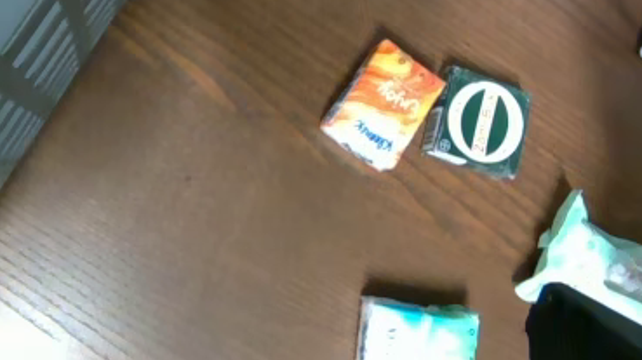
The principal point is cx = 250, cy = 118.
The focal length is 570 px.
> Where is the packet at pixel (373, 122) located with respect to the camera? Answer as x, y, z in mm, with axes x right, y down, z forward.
[79, 3, 367]
